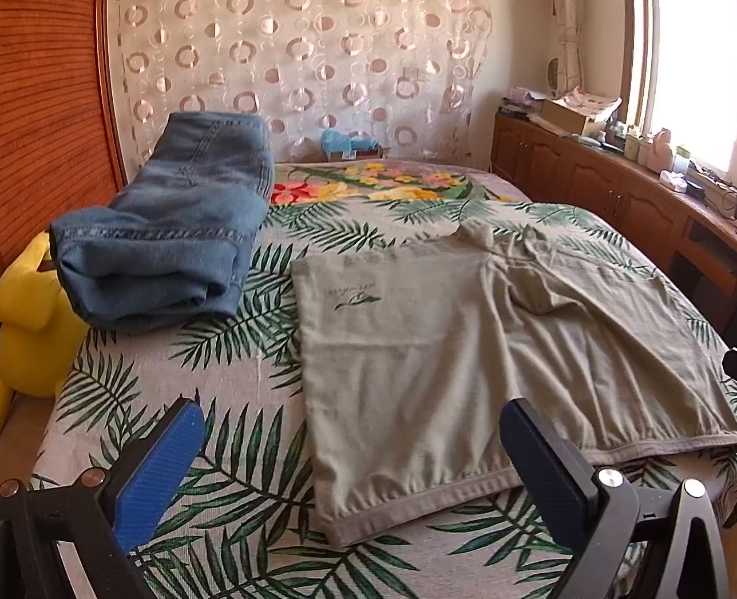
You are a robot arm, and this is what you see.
Of the two, the spot at (417, 7) and the spot at (288, 335), the farther is the spot at (417, 7).
From the lens, the spot at (424, 6) is about 1.50 metres away.
From the viewpoint of this photo, the spot at (322, 24) is 1.50 metres away.
The spot at (424, 6) and the spot at (417, 7) sit about 0.05 metres from each other.
The distance from the camera to the spot at (565, 163) is 1.52 metres.
The distance from the camera to the spot at (375, 50) comes out to 1.64 metres.
The camera sees the spot at (136, 142) at a depth of 1.63 metres.
